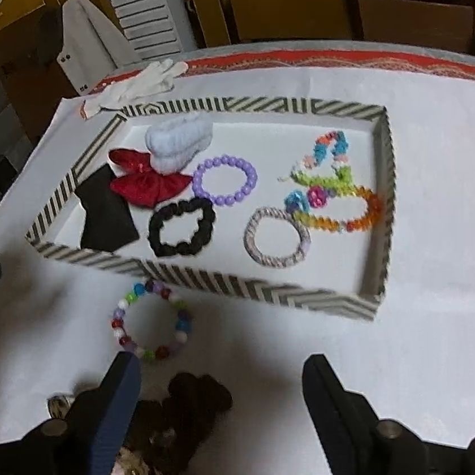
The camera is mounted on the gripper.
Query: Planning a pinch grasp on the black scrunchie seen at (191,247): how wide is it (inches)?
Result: 2.2 inches
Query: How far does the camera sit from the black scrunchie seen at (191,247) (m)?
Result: 0.283 metres
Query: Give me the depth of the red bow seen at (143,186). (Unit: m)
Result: 0.323 metres
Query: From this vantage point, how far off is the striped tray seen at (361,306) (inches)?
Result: 8.3 inches
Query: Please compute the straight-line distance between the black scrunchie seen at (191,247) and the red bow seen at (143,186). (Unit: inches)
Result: 3.5 inches
